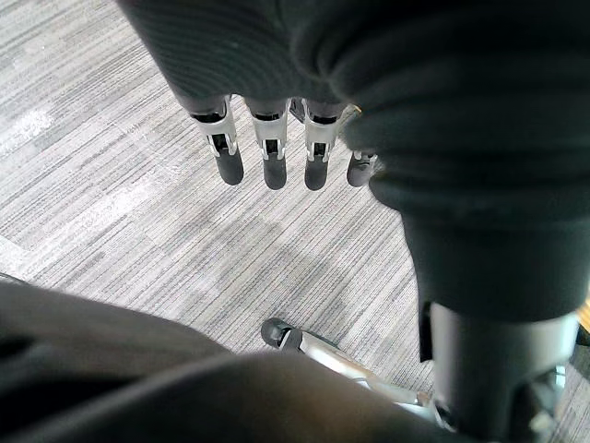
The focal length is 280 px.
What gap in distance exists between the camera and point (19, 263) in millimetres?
559

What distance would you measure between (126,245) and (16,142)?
36.2 centimetres

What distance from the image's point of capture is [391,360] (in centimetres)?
57.8

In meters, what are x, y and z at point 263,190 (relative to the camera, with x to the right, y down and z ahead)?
(-0.091, -0.093, 0.649)

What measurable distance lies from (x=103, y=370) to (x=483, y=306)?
0.096 meters

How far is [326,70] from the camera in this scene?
63 millimetres

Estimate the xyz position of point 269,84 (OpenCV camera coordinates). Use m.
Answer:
(-0.009, -0.043, 0.081)

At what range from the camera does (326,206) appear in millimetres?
650

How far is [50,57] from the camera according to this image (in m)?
0.669

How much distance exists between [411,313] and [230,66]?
642 mm

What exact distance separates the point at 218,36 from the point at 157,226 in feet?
2.012

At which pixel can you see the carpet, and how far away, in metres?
(138, 221), 0.601 metres

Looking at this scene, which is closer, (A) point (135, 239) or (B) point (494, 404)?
(B) point (494, 404)

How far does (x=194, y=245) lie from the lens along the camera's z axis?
598mm

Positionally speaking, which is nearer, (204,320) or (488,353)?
(488,353)

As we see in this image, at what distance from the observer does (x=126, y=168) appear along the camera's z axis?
2.066 feet

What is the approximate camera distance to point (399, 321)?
0.602m
